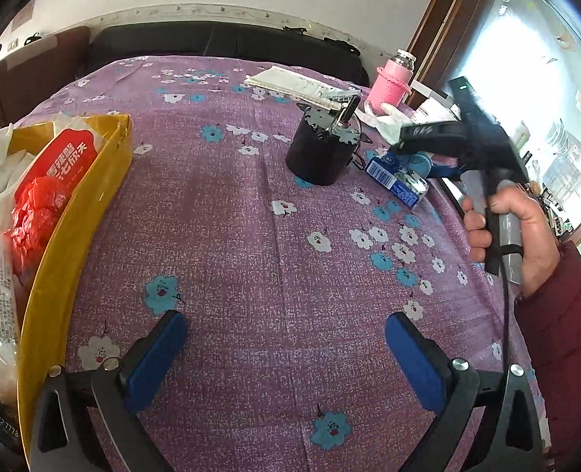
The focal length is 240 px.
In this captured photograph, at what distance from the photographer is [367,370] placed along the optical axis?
119 mm

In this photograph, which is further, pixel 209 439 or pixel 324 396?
pixel 324 396

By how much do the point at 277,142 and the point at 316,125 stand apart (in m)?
0.073

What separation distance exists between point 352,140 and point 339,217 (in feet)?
0.228

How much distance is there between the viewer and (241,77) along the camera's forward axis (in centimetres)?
38.5

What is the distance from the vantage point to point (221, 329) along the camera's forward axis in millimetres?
113

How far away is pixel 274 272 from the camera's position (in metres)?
0.145

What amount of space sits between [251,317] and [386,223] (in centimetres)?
15.8

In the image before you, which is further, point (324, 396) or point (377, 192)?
point (377, 192)

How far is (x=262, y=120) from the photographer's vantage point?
269mm

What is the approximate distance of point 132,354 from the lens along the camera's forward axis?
0.063m

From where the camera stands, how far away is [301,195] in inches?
7.91

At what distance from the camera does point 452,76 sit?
97.9 cm

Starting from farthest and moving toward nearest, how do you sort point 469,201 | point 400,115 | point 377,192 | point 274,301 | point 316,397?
point 400,115 → point 377,192 → point 469,201 → point 274,301 → point 316,397

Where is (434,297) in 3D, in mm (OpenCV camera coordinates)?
(127, 53, 175)

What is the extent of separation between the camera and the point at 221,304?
122mm

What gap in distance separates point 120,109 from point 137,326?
0.276 m

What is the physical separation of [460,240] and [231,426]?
30.9 cm

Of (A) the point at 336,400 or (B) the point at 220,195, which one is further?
(B) the point at 220,195

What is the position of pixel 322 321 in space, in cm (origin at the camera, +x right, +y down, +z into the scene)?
(1.9, 5.1, 13.3)

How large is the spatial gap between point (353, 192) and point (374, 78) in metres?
1.783

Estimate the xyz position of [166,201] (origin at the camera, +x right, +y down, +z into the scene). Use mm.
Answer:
(-89, -26, 153)

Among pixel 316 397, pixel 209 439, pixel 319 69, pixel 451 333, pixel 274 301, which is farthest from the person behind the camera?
pixel 319 69
